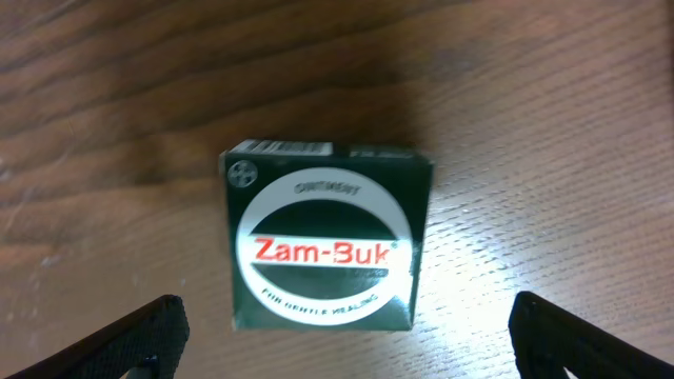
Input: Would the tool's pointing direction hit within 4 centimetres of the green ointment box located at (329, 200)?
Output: yes
